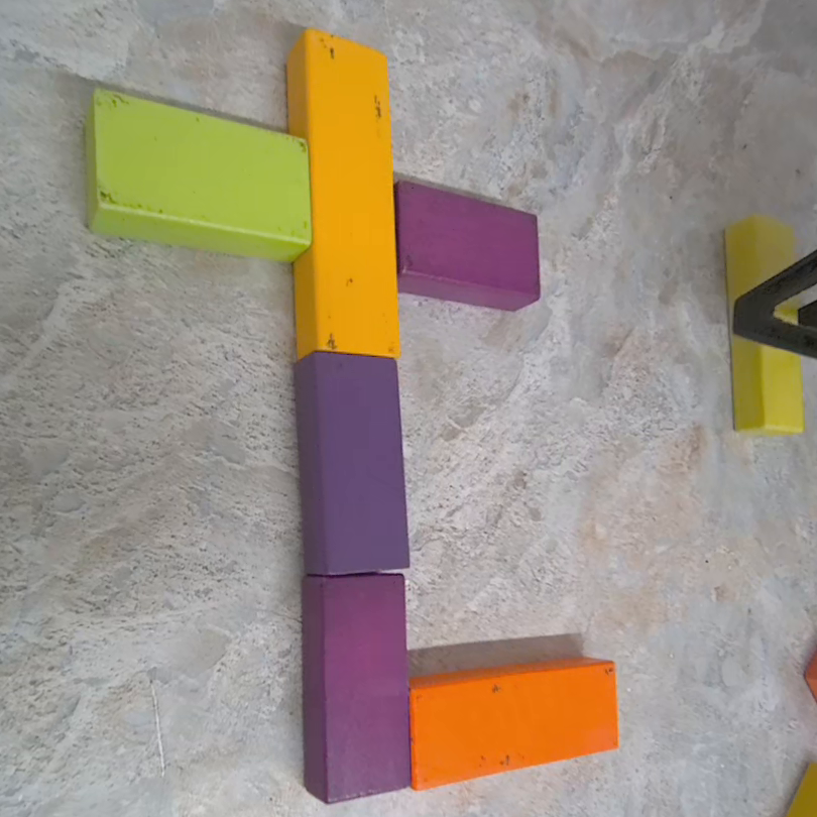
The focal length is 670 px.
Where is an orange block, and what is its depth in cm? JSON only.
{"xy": [516, 717], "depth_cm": 21.5}
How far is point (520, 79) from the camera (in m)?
0.252
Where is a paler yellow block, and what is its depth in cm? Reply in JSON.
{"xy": [766, 372], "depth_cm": 29.1}
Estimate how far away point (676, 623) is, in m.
0.271
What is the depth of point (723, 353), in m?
0.297
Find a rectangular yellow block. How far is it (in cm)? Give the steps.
Pixel: (335, 74)
Edges: (337, 37), (348, 352)
Span in pixels = sqrt((348 - 337)^2 + (352 - 37)^2) = 315 px
True span: about 8.9 cm
Depth = focal length * true span / span in pixels = 670 * 8.9 / 315 = 18.9 cm
